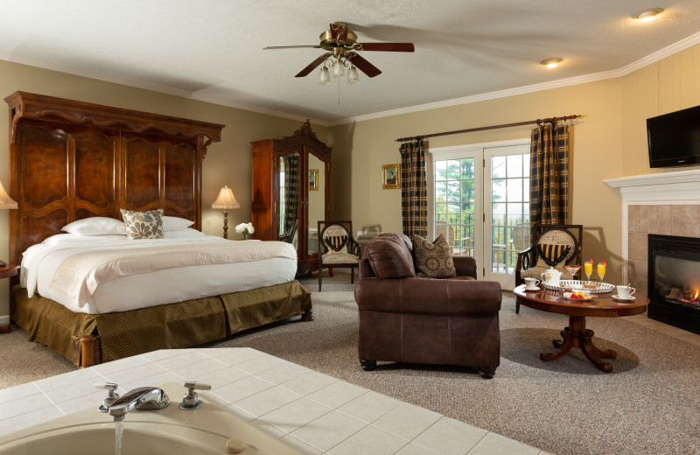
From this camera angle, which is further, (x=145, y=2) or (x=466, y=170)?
(x=466, y=170)

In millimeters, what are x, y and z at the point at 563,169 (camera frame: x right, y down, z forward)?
(2478, -677, 4773)

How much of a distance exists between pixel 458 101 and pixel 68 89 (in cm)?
464

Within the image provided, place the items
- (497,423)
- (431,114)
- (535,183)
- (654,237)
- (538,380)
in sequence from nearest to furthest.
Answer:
(497,423) → (538,380) → (654,237) → (535,183) → (431,114)

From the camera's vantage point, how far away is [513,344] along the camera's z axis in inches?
130

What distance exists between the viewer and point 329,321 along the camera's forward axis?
13.1ft

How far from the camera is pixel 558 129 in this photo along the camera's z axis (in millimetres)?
4797

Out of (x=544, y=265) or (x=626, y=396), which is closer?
(x=626, y=396)

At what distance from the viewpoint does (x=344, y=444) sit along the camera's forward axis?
0.87 meters

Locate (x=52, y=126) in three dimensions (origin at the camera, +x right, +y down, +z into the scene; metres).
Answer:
(-2.91, -0.99, 4.00)

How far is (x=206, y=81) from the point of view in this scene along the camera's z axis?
190 inches

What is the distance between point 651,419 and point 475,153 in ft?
13.1

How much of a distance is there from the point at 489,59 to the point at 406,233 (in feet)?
8.65

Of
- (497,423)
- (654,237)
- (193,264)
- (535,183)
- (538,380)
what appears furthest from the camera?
(535,183)

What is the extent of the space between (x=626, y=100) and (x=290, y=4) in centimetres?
371

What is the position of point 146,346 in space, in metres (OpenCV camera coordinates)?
(-1.42, 0.83, 2.87)

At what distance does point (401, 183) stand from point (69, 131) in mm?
4161

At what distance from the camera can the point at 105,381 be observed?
1158 mm

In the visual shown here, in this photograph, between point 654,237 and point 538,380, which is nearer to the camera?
point 538,380

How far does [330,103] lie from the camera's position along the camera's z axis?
5.89 m

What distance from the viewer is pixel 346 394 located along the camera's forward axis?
1100mm

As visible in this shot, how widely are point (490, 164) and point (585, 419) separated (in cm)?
386

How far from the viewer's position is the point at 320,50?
4.01m
